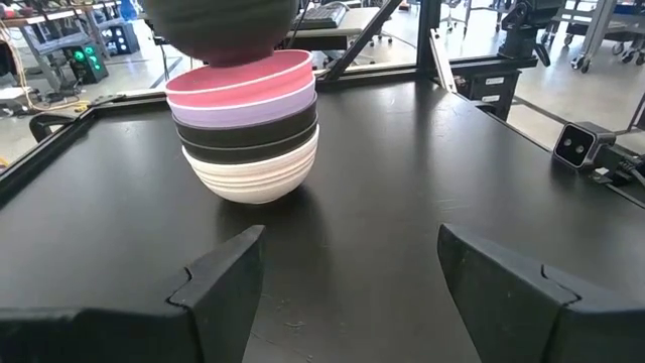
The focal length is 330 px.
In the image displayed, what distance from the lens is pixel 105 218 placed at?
37.1 centimetres

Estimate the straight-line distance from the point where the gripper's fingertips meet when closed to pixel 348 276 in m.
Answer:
0.176

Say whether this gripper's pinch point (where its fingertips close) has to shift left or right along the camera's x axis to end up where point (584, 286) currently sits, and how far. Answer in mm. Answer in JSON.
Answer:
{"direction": "right", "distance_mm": 42}

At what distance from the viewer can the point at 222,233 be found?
1.102 ft

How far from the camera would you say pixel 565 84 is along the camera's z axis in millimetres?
3225

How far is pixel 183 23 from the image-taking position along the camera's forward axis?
0.250 meters

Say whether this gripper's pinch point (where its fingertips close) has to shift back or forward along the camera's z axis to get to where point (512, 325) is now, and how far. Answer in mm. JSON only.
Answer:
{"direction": "back", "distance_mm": 38}

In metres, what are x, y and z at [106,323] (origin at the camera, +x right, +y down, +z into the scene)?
(-0.026, 0.016, 0.038)

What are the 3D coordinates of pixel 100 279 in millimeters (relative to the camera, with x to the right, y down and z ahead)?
(-203, 86, 292)

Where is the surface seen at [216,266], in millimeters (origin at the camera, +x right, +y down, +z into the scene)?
(-25, 19, 74)

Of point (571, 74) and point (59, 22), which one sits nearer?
point (571, 74)

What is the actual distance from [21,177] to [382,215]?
1.685ft

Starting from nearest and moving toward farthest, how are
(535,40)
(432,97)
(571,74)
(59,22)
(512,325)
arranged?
(512,325), (432,97), (535,40), (571,74), (59,22)

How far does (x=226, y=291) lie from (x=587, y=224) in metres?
0.358

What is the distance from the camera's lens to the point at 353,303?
25.3cm

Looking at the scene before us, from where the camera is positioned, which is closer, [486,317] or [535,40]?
[486,317]

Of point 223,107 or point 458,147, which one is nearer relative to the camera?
point 223,107

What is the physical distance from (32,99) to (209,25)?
4.621 m

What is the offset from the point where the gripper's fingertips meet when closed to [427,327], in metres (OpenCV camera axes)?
(0.063, 0.082, 0.121)

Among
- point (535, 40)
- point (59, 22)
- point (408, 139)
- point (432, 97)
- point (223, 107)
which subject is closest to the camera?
point (223, 107)

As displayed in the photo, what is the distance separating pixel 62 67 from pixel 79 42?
388mm

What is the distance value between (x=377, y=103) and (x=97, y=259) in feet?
1.639

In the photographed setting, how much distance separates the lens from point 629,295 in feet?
0.786

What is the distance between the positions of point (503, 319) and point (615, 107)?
359.4 centimetres

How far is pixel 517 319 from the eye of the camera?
2.75 inches

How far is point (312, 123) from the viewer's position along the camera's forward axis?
327mm

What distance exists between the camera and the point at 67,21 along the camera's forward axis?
432.0 centimetres
